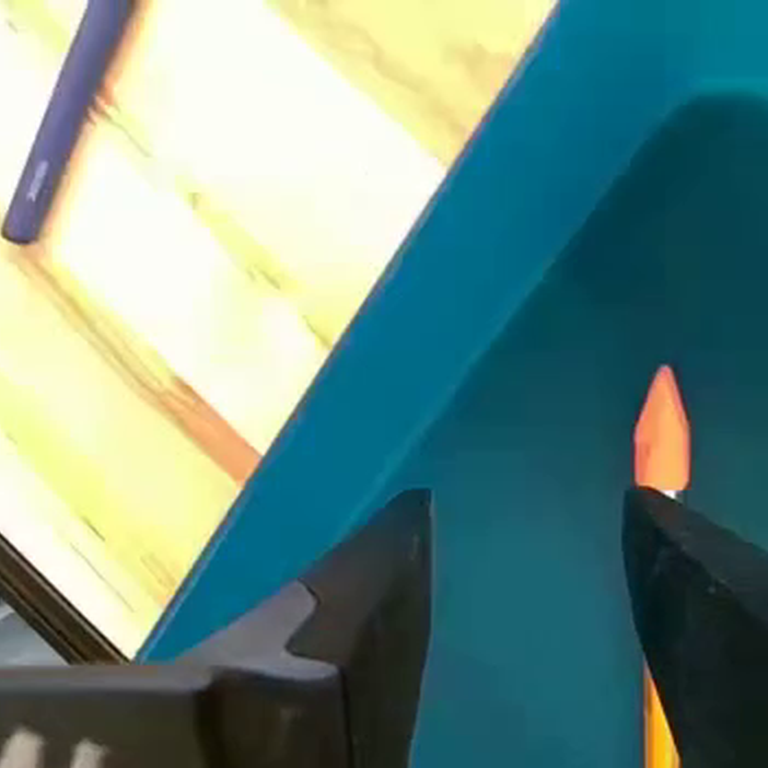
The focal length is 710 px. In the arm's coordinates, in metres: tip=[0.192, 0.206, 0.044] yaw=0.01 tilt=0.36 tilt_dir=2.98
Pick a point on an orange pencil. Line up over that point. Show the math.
Orange pencil: at (661, 427)
Going straight down, the gripper lands at: (599, 418)
Gap right in the picture ≈ 0.013 m
Gap up in the picture ≈ 0.000 m
Picture right, in the arm's axes = (cos(yaw), sin(yaw)) = (cos(0.01), sin(0.01)) = (1.000, 0.010)
Picture up, in the arm's axes = (-sin(yaw), cos(yaw)) = (-0.010, 1.000)
Move = gap right * picture right + gap up * picture up = 0.013 * (1.000, 0.010) + 0.000 * (-0.010, 1.000) = (0.013, 0.000) m
Target = tip + move = (0.192, 0.206) + (0.013, 0.000) = (0.205, 0.206) m
Distance to move = sqrt(0.013^2 + 0.000^2) = 0.013 m
Lined up before moving (within 0.02 m)? 0.013 < 0.02, so yes
